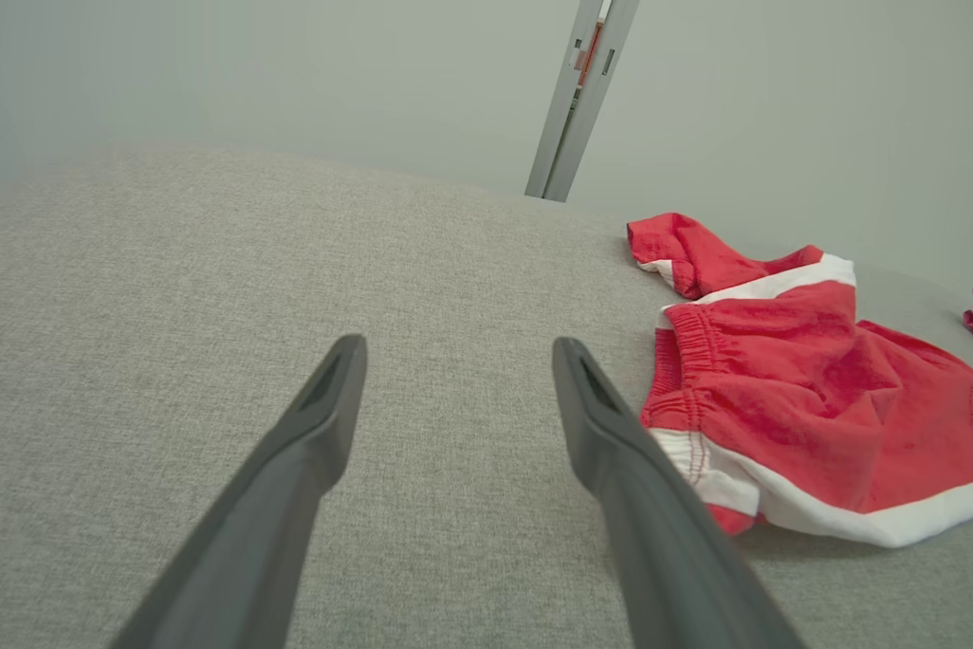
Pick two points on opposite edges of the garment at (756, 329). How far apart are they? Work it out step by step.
Real size ≈ 26.8 cm
Edges: (669, 214), (918, 541)
Size in the image = √((918 − 669)² + (541 − 214)²) = 411 px
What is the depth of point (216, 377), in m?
0.213
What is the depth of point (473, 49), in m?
0.670
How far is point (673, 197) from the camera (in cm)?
80.6
